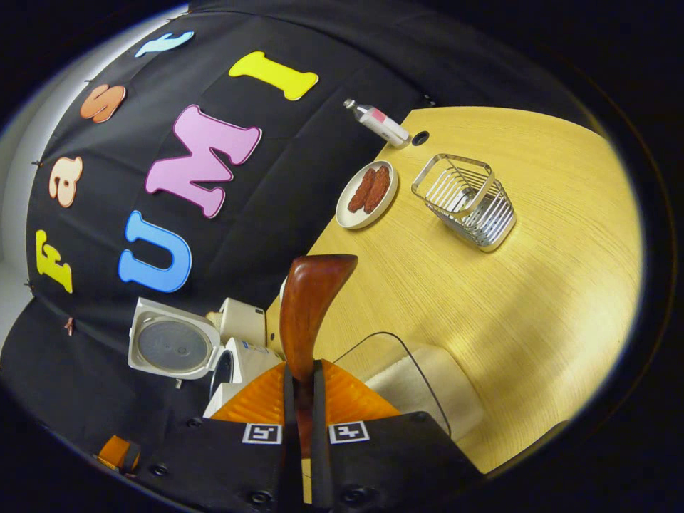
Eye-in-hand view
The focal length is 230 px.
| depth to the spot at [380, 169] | 50.7 centimeters |
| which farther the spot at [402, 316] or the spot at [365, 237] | The spot at [365, 237] |
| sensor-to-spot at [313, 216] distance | 75.0 centimeters |
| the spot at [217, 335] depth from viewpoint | 46.9 centimeters |
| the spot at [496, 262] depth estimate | 22.3 centimeters |
